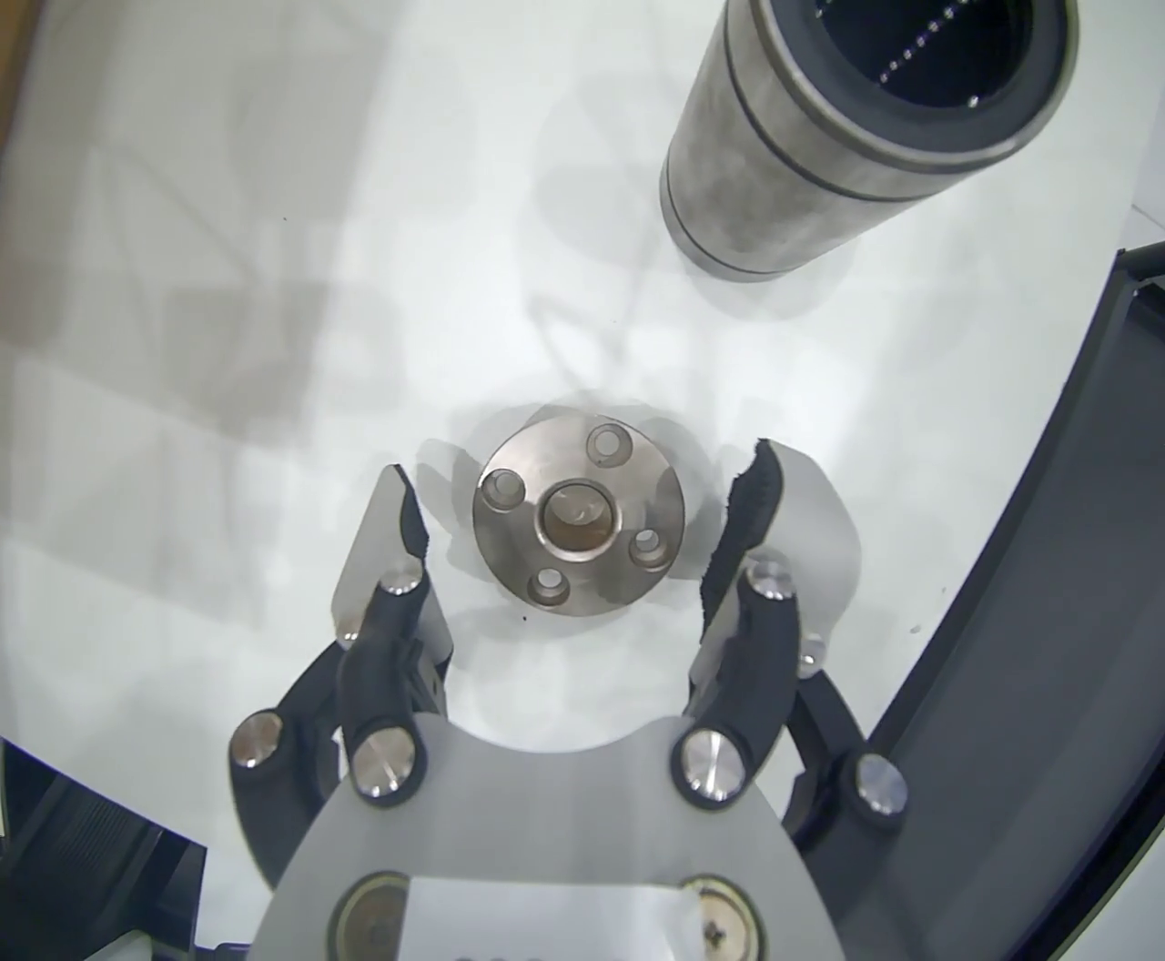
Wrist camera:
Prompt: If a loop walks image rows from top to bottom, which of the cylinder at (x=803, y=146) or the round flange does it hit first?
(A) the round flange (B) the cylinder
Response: B

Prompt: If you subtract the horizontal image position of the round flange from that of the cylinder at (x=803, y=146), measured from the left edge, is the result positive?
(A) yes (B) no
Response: A

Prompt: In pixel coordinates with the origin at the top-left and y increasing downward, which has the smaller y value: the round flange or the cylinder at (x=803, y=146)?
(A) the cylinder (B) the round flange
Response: A

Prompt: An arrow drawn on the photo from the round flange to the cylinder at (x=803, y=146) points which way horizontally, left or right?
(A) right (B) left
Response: A

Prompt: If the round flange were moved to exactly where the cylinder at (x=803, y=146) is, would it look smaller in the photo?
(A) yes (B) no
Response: B

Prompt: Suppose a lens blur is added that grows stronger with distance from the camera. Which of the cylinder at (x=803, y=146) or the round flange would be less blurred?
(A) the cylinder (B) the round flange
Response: A

